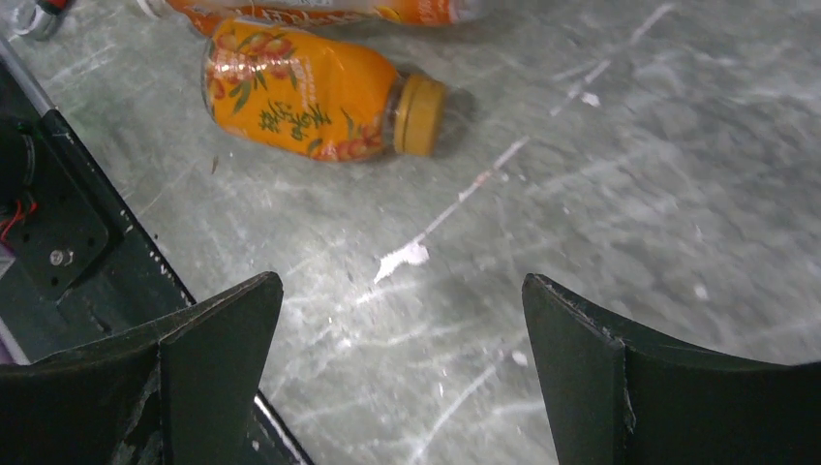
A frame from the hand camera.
the fuller orange bottle at 306,94 offset from gripper (L/R) - 4.8 cm to the left
the orange cap at 420,110 offset from gripper (L/R) - 0.7 cm to the right
forward gap from fingertips along the gripper's axis to the orange cap at 420,110 - 9.1 cm
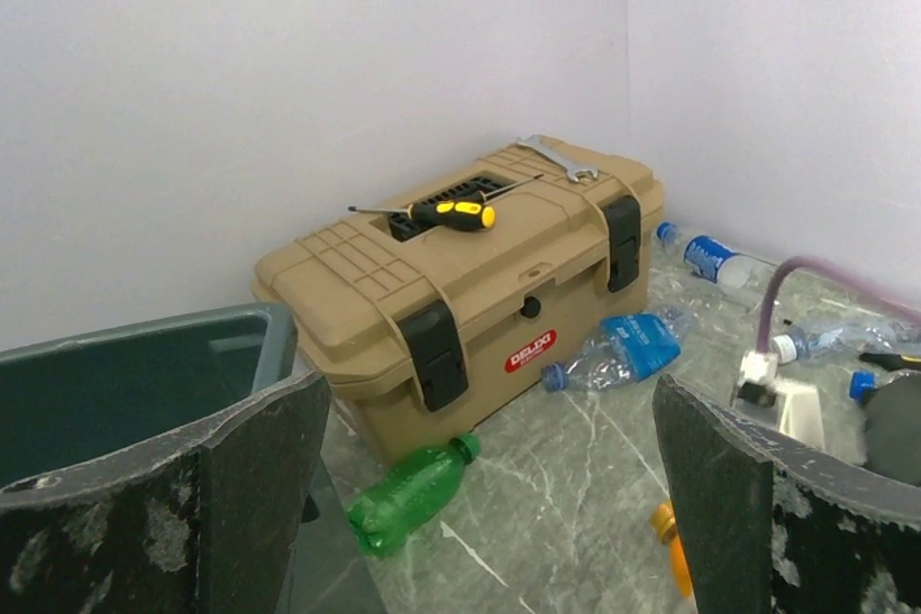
the green bottle at 396,506 offset from gripper (L/R) - 10.5 cm to the left
forward gap from fingertips along the gripper's axis to the green bottle at 396,506 - 11.6 cm
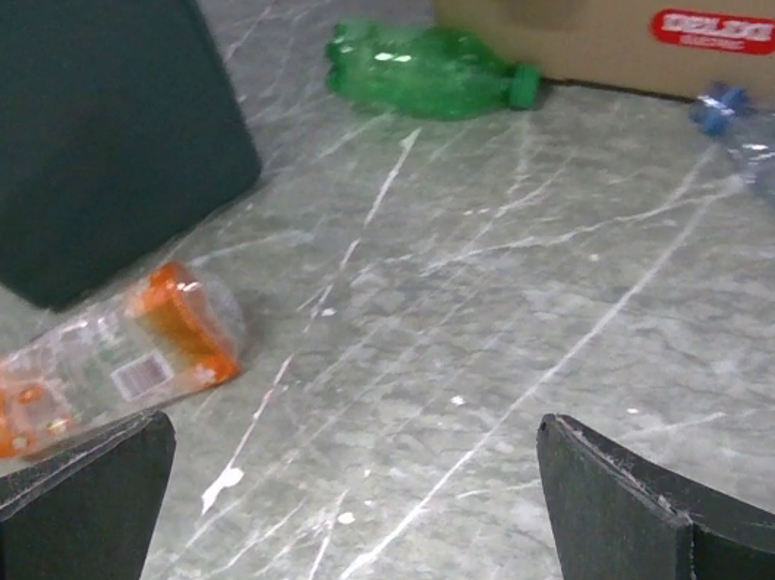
the bottle at 429,73 offset from gripper (L/R) - 4.2 cm to the right
forward gap from fingertips along the gripper's axis to the bottle at 429,73 - 37.8 cm
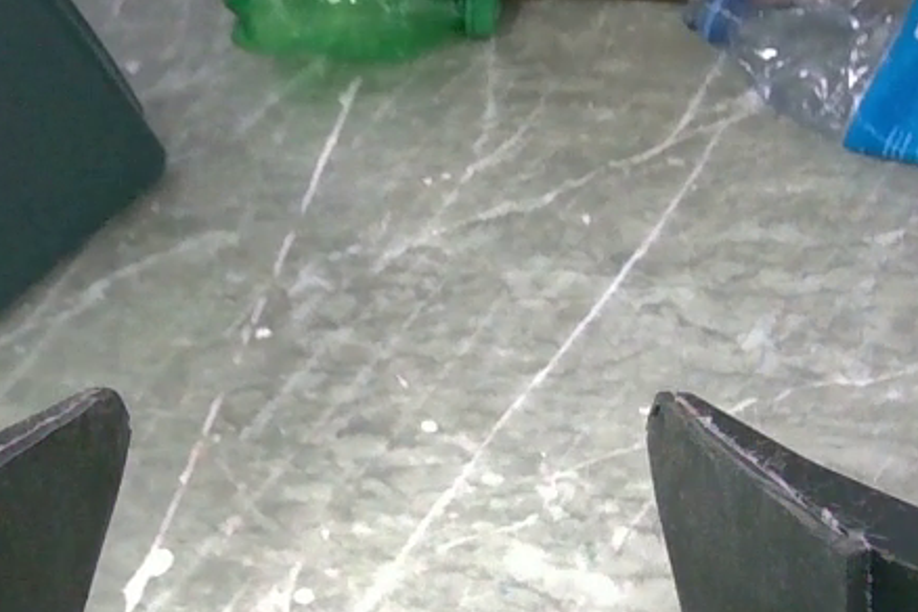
the bottle at 363,7 offset from gripper (L/R) - 2.9 cm to the left
forward gap from fingertips along the gripper's axis to the bottle at 363,7 - 38.7 cm
